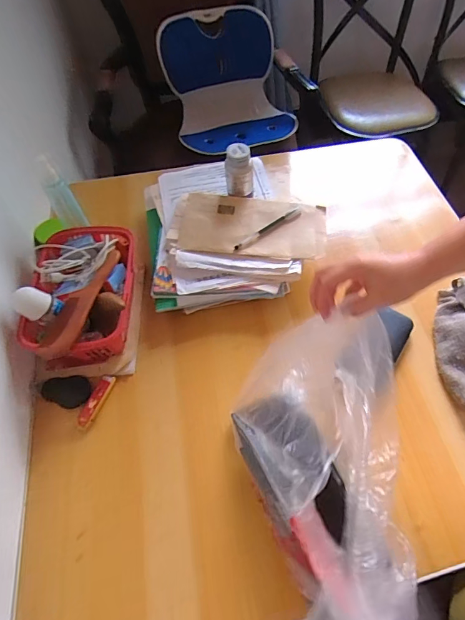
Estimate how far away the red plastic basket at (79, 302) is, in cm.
62.8
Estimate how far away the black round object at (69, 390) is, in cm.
58.7
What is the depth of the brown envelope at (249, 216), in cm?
70.2
